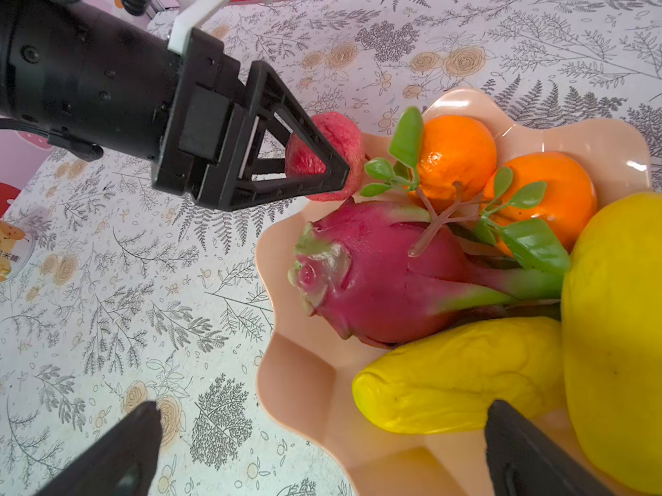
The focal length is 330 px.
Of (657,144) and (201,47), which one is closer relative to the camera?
(201,47)

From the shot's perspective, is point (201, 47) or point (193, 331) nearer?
point (201, 47)

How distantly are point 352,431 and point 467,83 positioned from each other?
1.000ft

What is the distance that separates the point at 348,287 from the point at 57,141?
0.147m

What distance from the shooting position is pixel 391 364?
19.0 cm

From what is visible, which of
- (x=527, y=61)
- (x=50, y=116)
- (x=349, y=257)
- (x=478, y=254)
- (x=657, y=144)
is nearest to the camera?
(x=50, y=116)

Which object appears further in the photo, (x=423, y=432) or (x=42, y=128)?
(x=423, y=432)

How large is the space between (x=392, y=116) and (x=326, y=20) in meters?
0.205

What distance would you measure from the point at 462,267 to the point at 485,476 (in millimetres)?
99

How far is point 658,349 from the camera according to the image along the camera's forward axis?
128 mm

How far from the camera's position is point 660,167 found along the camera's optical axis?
0.780ft

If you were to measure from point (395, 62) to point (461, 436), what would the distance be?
34.0cm

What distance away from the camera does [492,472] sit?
3.75 inches

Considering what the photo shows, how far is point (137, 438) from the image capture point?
0.276 feet

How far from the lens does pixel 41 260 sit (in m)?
0.449

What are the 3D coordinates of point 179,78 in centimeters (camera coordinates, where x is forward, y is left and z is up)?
(13.0, 6.1, 6.5)

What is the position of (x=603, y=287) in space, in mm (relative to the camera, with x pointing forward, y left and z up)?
(146, -117, -16)

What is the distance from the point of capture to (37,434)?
33.3 cm

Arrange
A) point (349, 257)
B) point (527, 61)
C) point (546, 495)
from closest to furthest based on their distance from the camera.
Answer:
point (546, 495)
point (349, 257)
point (527, 61)

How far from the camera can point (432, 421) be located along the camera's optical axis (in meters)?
0.182

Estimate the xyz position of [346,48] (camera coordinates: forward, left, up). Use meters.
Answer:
(0.405, -0.018, 0.234)

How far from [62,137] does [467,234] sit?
21.8 centimetres

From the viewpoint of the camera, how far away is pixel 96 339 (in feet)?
1.165
